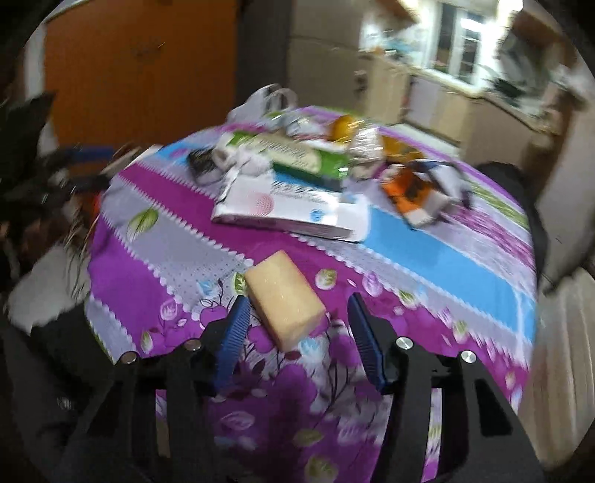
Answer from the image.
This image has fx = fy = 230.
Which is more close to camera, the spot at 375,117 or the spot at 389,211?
spot at 389,211
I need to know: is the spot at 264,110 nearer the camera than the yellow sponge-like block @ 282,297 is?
no
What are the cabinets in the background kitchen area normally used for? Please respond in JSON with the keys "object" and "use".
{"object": "kitchen cabinets", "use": "storing kitchen items such as dishes and food"}
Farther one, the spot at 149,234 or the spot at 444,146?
spot at 444,146
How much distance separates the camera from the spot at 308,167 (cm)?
22.8
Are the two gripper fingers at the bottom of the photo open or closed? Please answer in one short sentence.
The gripper fingers are open.
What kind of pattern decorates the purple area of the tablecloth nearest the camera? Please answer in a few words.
Flowers and leaves.
